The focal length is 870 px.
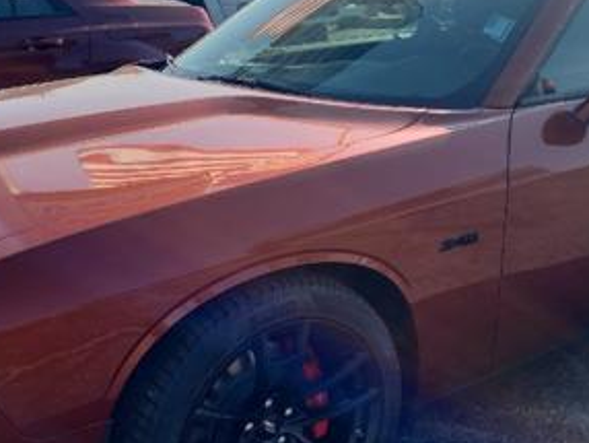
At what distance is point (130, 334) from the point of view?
66.2 inches

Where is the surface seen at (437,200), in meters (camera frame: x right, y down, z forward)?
(0.35, -0.05, 2.12)

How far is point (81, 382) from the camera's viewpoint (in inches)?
65.0

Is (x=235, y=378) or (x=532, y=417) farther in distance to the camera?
(x=532, y=417)

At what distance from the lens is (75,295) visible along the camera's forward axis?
1616mm

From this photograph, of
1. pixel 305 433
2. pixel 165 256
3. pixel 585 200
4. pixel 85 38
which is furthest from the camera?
pixel 85 38

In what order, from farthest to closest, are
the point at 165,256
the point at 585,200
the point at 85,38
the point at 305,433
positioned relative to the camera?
the point at 85,38, the point at 585,200, the point at 305,433, the point at 165,256

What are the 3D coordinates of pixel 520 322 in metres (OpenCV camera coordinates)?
(0.64, 0.29, 2.41)

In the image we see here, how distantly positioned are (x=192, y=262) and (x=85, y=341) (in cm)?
26

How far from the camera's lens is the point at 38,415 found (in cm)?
162

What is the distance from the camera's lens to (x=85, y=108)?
250cm

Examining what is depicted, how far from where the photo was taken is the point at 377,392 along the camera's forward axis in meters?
2.14

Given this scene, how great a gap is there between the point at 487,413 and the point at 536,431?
0.59 ft

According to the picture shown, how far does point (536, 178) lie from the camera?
2319 mm

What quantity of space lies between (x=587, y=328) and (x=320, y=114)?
110 cm

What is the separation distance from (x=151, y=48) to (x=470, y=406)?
338 cm

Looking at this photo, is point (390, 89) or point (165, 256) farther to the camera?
point (390, 89)

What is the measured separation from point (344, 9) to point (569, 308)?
123cm

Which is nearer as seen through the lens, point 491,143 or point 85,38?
point 491,143

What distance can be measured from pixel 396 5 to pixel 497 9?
0.38 m

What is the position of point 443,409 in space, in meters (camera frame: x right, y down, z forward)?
(0.49, 0.62, 2.81)

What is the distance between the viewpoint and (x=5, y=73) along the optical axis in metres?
4.86

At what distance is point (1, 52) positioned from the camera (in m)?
4.85
